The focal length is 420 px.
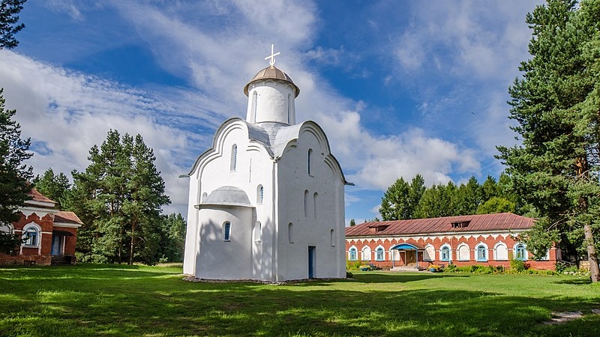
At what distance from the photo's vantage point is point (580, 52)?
16.8 metres

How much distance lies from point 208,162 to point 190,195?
8.06 feet

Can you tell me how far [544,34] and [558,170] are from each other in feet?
19.4

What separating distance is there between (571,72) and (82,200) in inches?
1627

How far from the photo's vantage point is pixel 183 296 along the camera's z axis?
1230 cm

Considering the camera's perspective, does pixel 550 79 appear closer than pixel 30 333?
No

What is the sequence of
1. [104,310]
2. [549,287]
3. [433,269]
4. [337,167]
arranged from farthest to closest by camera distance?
[433,269]
[337,167]
[549,287]
[104,310]

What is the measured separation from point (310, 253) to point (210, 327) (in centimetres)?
1398

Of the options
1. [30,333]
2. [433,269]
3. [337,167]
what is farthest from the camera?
[433,269]

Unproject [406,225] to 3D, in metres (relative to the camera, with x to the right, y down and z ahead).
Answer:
(11.09, 5.95, 43.31)

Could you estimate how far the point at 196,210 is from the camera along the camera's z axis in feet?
76.1

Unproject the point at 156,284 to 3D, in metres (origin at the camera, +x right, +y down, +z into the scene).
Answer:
(-5.68, 4.59, 16.52)

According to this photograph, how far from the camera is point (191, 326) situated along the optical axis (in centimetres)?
786

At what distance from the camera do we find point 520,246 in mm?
34188

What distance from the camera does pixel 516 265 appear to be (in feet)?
108

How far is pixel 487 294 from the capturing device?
12.9m

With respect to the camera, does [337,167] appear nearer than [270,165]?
No

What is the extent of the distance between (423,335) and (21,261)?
90.2ft

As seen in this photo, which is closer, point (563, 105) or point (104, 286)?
point (104, 286)

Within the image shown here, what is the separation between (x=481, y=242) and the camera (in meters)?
36.5

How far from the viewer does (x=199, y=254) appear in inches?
778

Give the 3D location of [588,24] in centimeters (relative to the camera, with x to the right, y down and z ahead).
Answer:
(1072, -537, 1552)

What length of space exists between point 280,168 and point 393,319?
11874 mm
